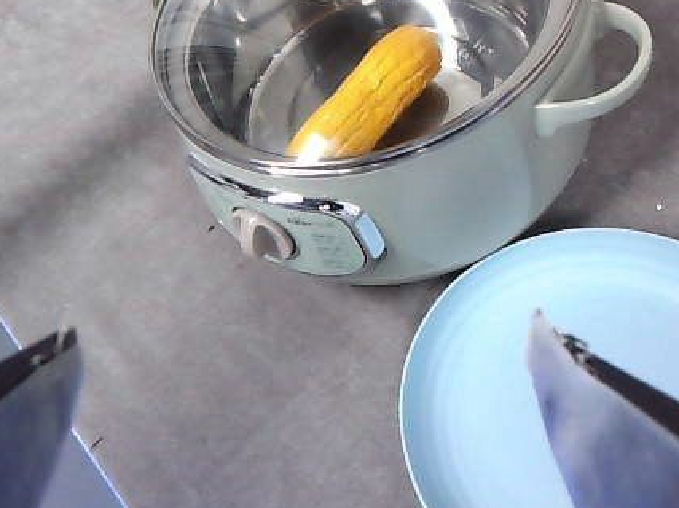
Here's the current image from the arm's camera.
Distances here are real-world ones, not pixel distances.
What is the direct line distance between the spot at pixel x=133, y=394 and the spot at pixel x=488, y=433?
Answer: That's roughly 8.7 inches.
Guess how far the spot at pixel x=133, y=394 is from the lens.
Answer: Somewhere near 18.0 inches.
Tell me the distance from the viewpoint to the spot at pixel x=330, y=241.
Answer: Its depth is about 14.6 inches.
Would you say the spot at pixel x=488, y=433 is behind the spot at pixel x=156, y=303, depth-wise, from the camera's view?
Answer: Nope.
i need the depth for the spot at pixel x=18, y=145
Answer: Maybe 23.7 inches.
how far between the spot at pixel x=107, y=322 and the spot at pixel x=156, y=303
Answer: Looks like 1.5 inches.
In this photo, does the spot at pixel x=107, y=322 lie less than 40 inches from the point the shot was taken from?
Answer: Yep.
